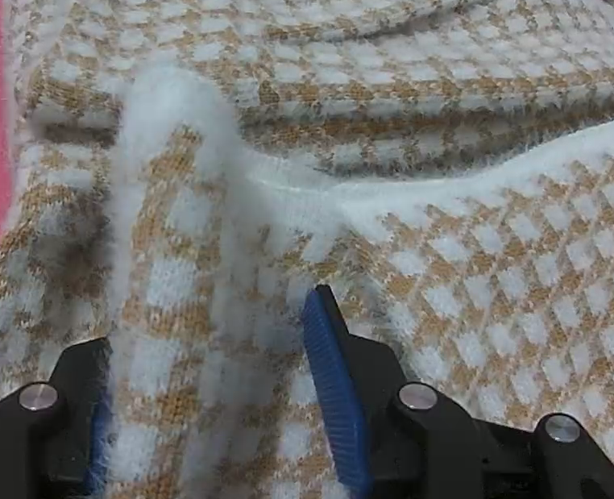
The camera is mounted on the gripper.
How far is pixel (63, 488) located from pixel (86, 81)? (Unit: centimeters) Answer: Looks like 9.8cm.
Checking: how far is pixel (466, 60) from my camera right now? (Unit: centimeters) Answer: 14.2cm.
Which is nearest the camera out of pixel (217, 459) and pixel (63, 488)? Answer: Pixel (63, 488) is nearer the lens.
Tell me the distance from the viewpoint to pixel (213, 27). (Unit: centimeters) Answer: Somewhere near 13.4cm.
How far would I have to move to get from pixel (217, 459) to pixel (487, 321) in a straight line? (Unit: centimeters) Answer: Just about 6.6cm.
